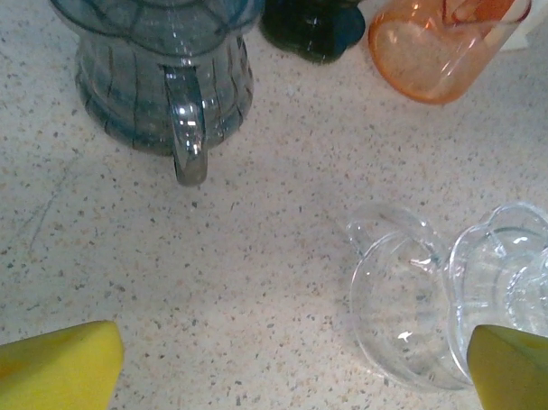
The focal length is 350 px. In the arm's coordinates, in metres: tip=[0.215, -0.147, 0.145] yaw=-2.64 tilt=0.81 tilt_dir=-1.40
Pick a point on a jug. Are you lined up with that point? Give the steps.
Jug: at (163, 78)
Where the gripper would land if it went straight down: (225, 327)
Error right in the image ≈ -0.046 m
Error up in the image ≈ 0.114 m
Image right, in the arm's axes = (cos(yaw), sin(yaw)) = (cos(-2.64), sin(-2.64)) = (-0.877, -0.481)
Image up, in the arm's axes = (-sin(yaw), cos(yaw)) = (0.481, -0.877)
Move = error right · image right + error up · image up = -0.046 · (-0.877, -0.481) + 0.114 · (0.481, -0.877) = (0.095, -0.078) m
New position = tip + move = (0.215, -0.147) + (0.095, -0.078) = (0.310, -0.225) m
Distance to move = √(0.095² + (-0.078)²) = 0.123 m
Lined up (within 0.02 m)? 0.123 ≥ 0.02, so no
